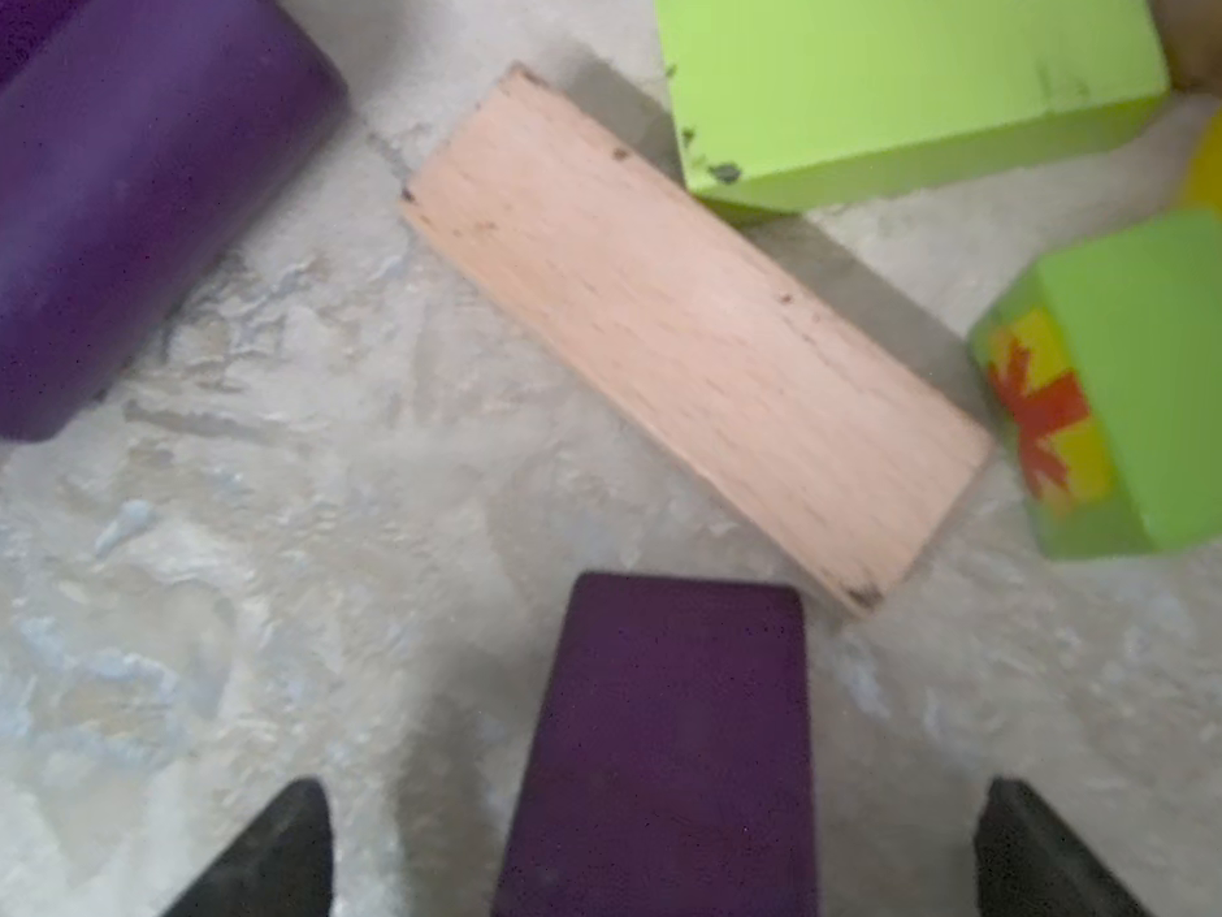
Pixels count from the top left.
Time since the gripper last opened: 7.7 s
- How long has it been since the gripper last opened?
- 7.7 seconds
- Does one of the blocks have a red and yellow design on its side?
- Yes, a green block has a red and yellow design on one side.
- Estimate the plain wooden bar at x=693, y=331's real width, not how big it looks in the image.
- 0.024 meters
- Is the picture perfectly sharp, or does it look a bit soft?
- The picture looks a bit soft, with some blurry edges and little fine detail.
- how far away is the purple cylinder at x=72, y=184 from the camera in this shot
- 0.103 meters
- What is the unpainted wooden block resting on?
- It is resting on a rough, pale grey-beige surface.
